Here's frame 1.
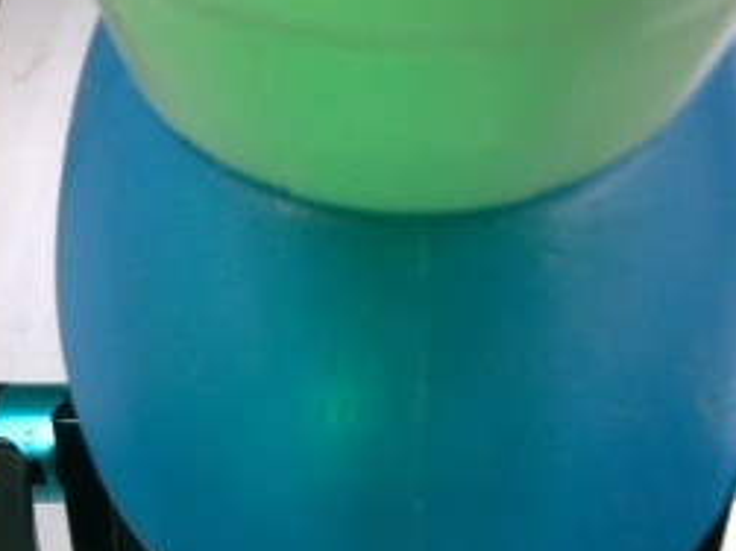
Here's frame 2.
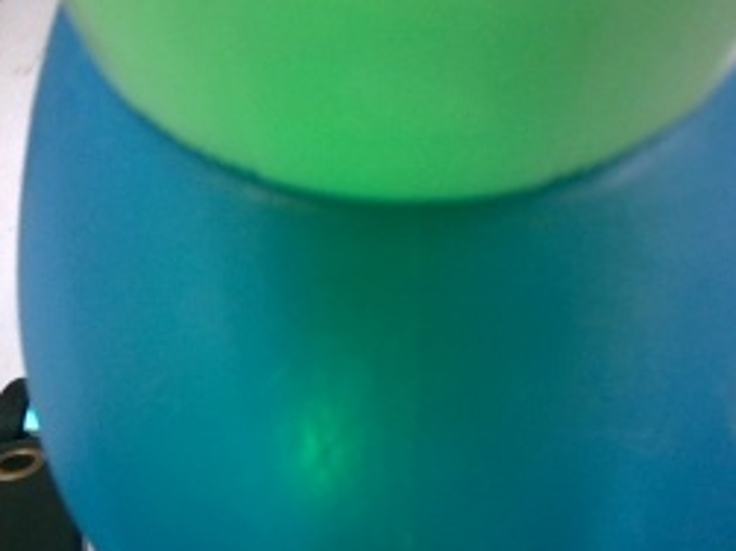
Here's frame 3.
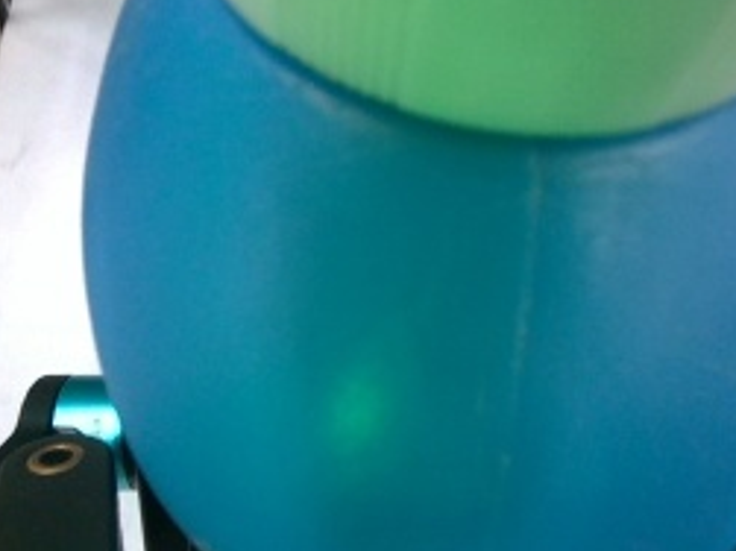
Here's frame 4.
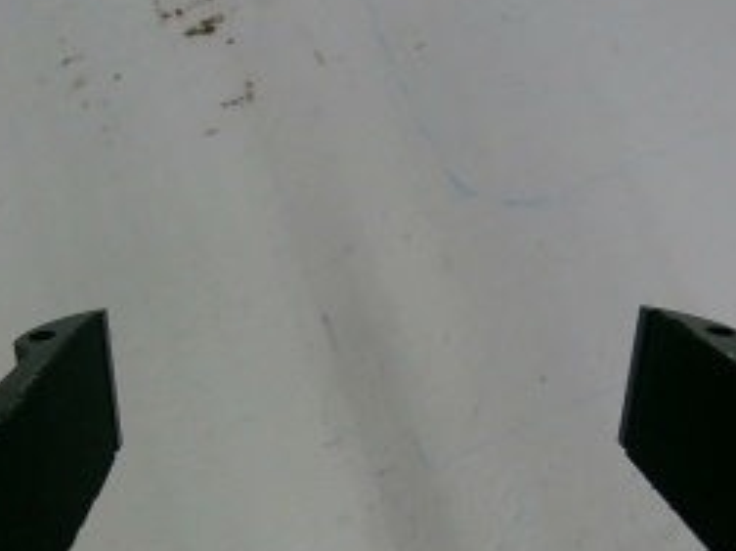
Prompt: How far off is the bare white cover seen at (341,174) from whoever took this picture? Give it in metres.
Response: 0.248 metres

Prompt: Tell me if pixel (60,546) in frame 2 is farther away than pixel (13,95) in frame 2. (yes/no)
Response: no

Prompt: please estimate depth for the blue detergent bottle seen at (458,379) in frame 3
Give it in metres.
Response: 0.051 metres

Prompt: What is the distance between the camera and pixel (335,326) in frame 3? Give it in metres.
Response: 0.050 metres

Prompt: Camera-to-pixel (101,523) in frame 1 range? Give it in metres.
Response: 0.080 metres

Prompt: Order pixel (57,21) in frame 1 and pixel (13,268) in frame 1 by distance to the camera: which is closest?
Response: pixel (13,268) in frame 1

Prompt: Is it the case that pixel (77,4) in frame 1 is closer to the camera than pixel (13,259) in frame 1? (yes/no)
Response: no

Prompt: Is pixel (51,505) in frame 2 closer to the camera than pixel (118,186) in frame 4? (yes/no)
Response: yes

